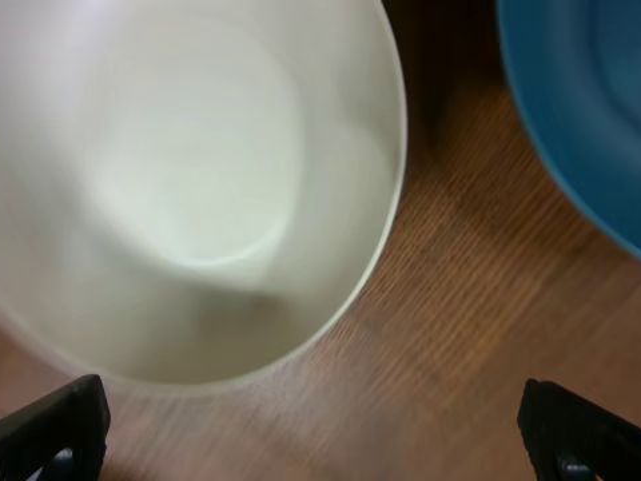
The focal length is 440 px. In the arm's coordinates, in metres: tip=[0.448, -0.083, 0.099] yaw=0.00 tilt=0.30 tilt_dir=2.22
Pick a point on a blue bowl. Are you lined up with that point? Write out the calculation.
Blue bowl: at (632, 68)
Going straight down, the gripper lands at: (368, 271)
Error right in the image ≈ 0.098 m
Error up in the image ≈ 0.086 m
Image right, in the arm's axes = (cos(yaw), sin(yaw)) = (cos(0.00), sin(0.00)) = (1.000, 0.000)
Image up, in the arm's axes = (-sin(yaw), cos(yaw)) = (0.000, 1.000)
Move = error right × image right + error up × image up = 0.098 × (1.000, 0.000) + 0.086 × (0.000, 1.000) = (0.098, 0.086) m
Target = tip + move = (0.448, -0.083) + (0.098, 0.086) = (0.546, 0.003) m
Length of the move = √(0.098² + 0.086²) = 0.130 m
Lined up (within 0.02 m)? 0.130 ≥ 0.02, so no
